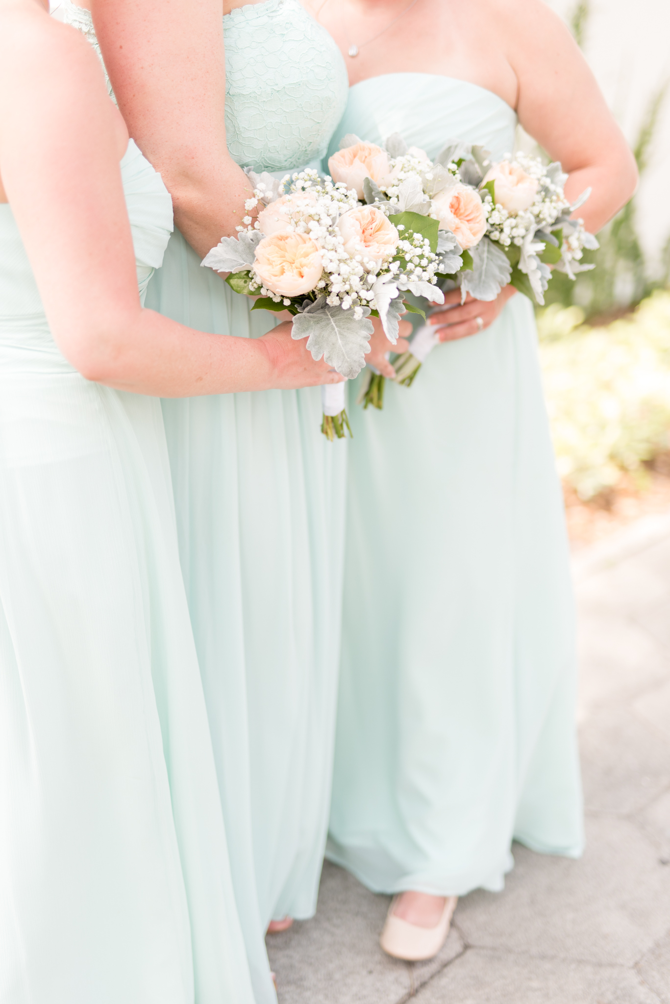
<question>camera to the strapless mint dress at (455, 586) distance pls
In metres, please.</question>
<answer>1.79 meters</answer>
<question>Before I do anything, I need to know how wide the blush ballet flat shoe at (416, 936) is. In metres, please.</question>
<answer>0.10 meters</answer>
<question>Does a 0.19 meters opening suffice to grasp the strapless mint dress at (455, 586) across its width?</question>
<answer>no</answer>
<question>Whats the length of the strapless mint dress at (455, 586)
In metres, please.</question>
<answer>1.24 meters</answer>
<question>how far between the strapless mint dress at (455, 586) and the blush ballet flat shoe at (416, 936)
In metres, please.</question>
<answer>0.52 meters</answer>
